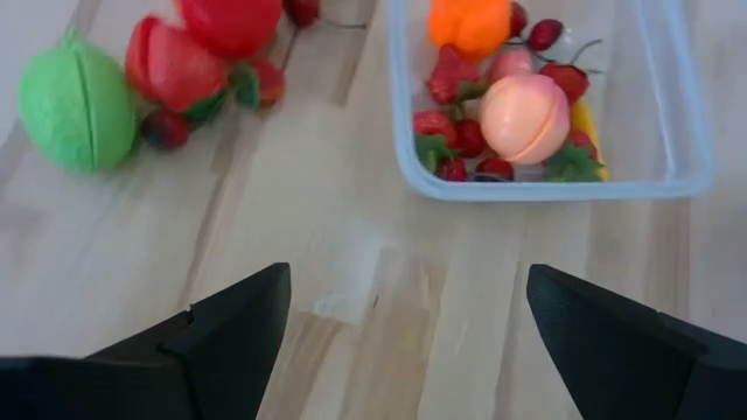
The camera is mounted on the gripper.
From the large strawberry at (177, 75), the jaws are off to the right as seen in the photo.
To line up with the green fruit at (76, 99), the gripper should sidestep left.
